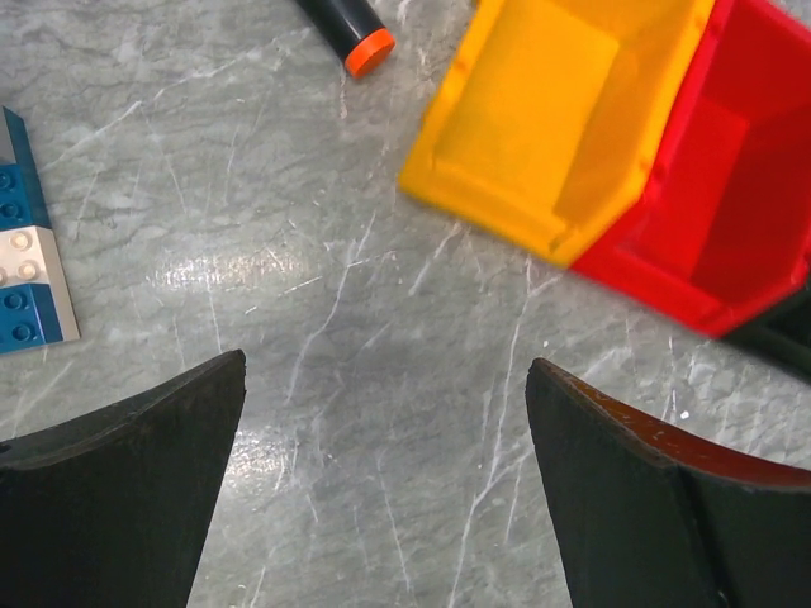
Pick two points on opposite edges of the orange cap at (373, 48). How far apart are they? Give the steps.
True size ≈ 3.2 cm
Edge pixels: (350, 72), (389, 33)
Apparent size = √((389 − 350)² + (72 − 33)²) = 55 px
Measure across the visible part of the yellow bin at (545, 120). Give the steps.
True size ≈ 11.0 cm
Edge pixels: (460, 49), (658, 143)
Apparent size = √((658 − 460)² + (143 − 49)²) = 219 px
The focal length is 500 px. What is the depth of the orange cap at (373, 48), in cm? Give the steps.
Distance = focal length × true size / apparent size = 500 × 3.2 / 55 = 29.1 cm
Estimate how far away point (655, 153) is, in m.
0.244
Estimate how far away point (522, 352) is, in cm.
34.1
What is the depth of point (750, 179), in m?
0.332
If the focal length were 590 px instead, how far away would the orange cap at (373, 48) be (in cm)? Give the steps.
Distance = focal length × true size / apparent size = 590 × 3.2 / 55 = 34.3 cm
